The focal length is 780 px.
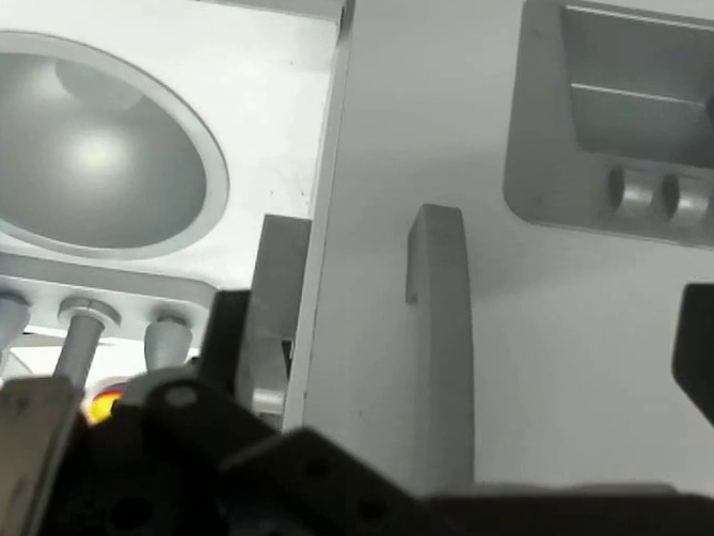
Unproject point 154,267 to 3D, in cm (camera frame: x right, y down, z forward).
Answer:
(-11.6, 0.0, 44.4)

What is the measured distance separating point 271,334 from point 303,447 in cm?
16.6

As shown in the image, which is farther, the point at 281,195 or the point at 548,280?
the point at 281,195

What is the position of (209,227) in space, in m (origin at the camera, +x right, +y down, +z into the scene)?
(-0.078, -0.021, 0.411)

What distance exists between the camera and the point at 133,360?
0.505m

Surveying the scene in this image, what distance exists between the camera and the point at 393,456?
20.8 centimetres

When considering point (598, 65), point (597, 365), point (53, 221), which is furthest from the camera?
point (53, 221)

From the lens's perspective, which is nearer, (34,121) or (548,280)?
(548,280)

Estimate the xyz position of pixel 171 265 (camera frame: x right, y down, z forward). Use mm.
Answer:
(-106, -2, 442)

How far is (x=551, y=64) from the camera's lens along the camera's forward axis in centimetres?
30.9

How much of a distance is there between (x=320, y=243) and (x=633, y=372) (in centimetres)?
10.1

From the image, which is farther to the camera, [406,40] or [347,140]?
[406,40]

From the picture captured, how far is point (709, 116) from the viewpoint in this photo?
360 mm

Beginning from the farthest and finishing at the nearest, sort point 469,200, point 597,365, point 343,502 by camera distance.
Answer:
point 469,200 > point 597,365 > point 343,502

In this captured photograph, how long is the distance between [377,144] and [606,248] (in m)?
0.084

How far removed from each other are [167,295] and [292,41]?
0.624ft

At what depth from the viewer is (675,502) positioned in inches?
3.80

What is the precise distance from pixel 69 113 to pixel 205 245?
9.8cm

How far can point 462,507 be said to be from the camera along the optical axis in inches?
3.43

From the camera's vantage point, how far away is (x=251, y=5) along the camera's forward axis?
300 mm

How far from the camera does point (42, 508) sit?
0.294ft

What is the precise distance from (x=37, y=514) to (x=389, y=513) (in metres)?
0.040

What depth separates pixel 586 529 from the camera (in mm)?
91
